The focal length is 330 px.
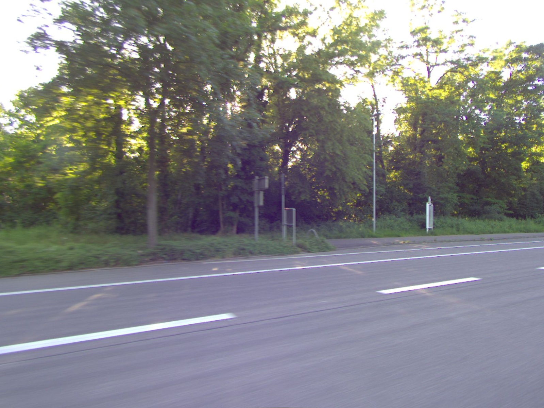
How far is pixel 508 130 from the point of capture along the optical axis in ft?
112

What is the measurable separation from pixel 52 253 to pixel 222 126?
618 centimetres

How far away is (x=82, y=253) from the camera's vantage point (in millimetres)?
10324

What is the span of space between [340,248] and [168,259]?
7.62 metres

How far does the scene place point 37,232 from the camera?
1677 centimetres

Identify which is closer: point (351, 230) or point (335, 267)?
point (335, 267)

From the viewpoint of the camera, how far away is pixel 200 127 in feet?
32.7

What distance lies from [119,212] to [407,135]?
2885 centimetres

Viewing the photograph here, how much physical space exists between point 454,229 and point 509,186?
13.3m

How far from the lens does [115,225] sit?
18582 mm

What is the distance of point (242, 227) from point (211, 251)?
10.1m

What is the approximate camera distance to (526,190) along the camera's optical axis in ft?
118

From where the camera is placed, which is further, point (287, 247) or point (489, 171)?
point (489, 171)

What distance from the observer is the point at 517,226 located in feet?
101

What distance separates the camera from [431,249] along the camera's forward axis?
45.8 ft

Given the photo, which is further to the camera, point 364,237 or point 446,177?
point 446,177

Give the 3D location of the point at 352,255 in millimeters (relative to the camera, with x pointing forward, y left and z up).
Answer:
(12282, -2988, -1832)

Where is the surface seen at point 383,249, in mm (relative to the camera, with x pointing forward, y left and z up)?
(14566, -4927, -1921)

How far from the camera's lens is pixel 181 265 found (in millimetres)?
10298

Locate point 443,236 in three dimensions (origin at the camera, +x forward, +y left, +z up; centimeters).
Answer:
(2238, -1176, -212)

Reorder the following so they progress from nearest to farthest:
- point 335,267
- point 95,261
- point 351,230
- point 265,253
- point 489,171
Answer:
point 335,267 < point 95,261 < point 265,253 < point 351,230 < point 489,171

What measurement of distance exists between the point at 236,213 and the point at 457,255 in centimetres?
1308

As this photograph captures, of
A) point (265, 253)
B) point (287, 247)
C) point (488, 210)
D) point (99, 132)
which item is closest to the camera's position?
point (99, 132)
